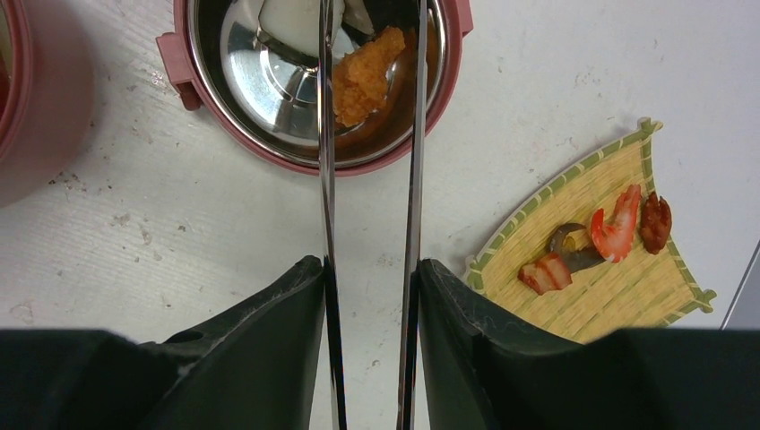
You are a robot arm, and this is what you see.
Tell me the gap between the fingertips and the shrimp seen at (617, 228). Report lengths in inches.
Answer:
11.3 inches.
